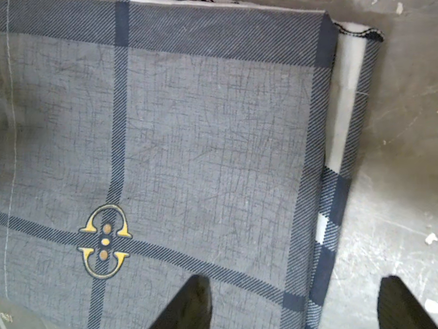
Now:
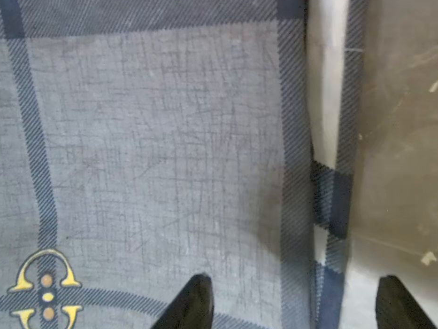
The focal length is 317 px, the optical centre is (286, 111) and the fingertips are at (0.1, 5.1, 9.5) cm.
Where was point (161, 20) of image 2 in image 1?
[233, 53]
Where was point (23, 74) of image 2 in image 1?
[121, 72]
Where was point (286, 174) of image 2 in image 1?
[304, 172]
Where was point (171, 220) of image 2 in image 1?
[211, 195]
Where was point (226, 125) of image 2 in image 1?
[266, 131]
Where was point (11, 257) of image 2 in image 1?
[86, 205]
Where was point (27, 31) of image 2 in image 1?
[130, 43]
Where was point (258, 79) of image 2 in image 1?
[295, 103]
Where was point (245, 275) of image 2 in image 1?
[262, 243]
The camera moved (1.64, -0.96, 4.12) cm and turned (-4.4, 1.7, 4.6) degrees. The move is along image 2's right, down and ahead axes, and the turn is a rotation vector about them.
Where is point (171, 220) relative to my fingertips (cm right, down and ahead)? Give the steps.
Same point in image 1: (211, 195)
Lens distortion: small
Without the rotation = (211, 195) rotated by (4.4, -1.7, -4.6) degrees = (208, 176)
Disparity in y = 176 - 220 = -44 px
Pixels from centre = 176 - 111 = 65 px
Depth = (focal length · move down - pixels from centre · move ahead) / disparity = (317 · (-0.96) - 65 · 4.12) / (-44) = (-304.32 - 267.8) / (-44) = -572.12 / (-44) = 13.0 cm
Right of the camera ≈ -4.8 cm
Down from the camera ≈ 4.2 cm
Offset = (right, down, depth) - fingertips = (-4.8, 4.2, 13.0) - (0.1, 5.1, 9.5) = (-4.9, -0.9, 3.5) cm
If I closed now, would that point be between the fingertips? no
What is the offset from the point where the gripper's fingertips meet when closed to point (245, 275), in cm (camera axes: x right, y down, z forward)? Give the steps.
Same point in image 1: (262, 243)
Lens distortion: small
Without the rotation = (262, 243) rotated by (4.4, -1.7, -4.6) degrees = (263, 217)
Disparity in y = 217 - 275 = -58 px
Pixels from centre = 217 - 111 = 106 px
Depth = (focal length · move down - pixels from centre · move ahead) / disparity = (317 · (-0.96) - 106 · 4.12) / (-58) = (-304.32 - 436.72) / (-58) = -741.04 / (-58) = 12.8 cm
Right of the camera ≈ -1.7 cm
Down from the camera ≈ 6.2 cm
Offset = (right, down, depth) - fingertips = (-1.7, 6.2, 12.8) - (0.1, 5.1, 9.5) = (-1.8, 1.1, 3.3) cm
If I closed now, would that point be between the fingertips? no
